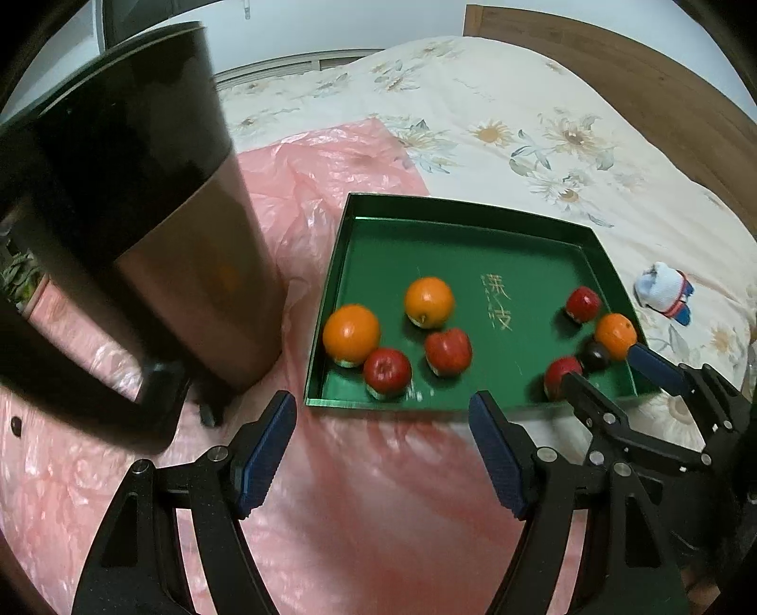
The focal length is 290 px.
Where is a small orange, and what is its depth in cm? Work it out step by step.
Position in the image: (350, 331)
Opposite edges: (329, 356), (372, 313)
Apparent span = sqrt((372 - 329)^2 + (356 - 313)^2) = 61 px
Physical span ≈ 4.0 cm
Distance from the camera = focal length * physical span / apparent span = 290 * 4.0 / 61 = 19.0 cm
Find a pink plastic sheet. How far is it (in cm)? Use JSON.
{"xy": [377, 517], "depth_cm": 14.0}
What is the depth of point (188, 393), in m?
0.170
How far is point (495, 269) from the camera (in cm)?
26.8
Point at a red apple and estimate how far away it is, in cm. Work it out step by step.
Position in the image: (448, 349)
Opposite edges: (443, 331), (454, 376)
Apparent span = sqrt((454 - 443)^2 + (376 - 331)^2) = 46 px
Physical span ≈ 3.1 cm
Distance from the camera = focal length * physical span / apparent span = 290 * 3.1 / 46 = 19.5 cm
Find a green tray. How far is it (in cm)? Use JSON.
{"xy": [511, 267], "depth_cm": 27.0}
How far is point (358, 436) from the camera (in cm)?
17.4
